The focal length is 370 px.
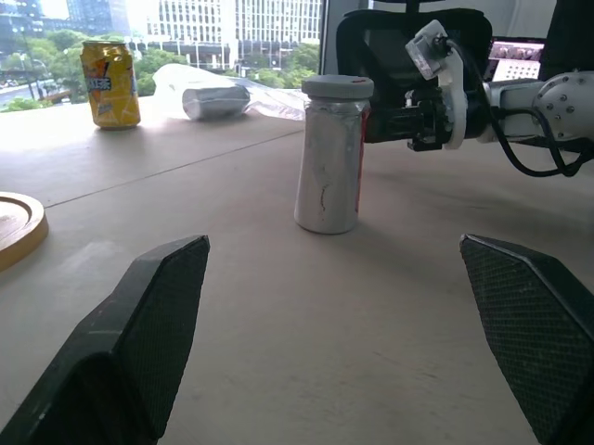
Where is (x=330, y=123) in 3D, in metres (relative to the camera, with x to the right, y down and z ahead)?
(0.024, -0.069, 0.254)

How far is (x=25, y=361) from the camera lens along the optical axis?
156 mm

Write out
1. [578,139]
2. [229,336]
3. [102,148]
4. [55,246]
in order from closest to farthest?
[229,336] → [55,246] → [578,139] → [102,148]

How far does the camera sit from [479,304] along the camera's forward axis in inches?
3.61

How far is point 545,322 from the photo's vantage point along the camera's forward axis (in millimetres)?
68

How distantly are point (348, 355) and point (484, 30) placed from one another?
3.219 feet

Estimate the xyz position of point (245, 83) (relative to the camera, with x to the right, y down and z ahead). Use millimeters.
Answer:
(-86, -236, 614)

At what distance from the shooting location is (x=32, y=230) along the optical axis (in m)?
0.230

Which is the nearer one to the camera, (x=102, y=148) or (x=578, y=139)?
(x=578, y=139)

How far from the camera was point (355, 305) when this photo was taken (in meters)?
0.202

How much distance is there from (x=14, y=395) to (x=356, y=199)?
229 millimetres

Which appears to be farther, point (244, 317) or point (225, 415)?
point (244, 317)

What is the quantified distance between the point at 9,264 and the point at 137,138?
298 mm

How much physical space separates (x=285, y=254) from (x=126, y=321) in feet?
0.610

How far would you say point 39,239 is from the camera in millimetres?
237

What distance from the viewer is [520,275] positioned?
0.249 ft

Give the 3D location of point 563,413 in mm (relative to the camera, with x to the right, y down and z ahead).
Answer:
(46, 33, 62)

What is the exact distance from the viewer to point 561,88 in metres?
0.305

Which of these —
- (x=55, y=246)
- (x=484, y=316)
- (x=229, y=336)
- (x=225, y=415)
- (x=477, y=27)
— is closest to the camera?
(x=484, y=316)

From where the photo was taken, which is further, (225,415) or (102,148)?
(102,148)

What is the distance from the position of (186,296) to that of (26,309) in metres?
0.154

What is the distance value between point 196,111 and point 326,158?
396 millimetres

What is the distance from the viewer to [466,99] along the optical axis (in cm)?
32.9
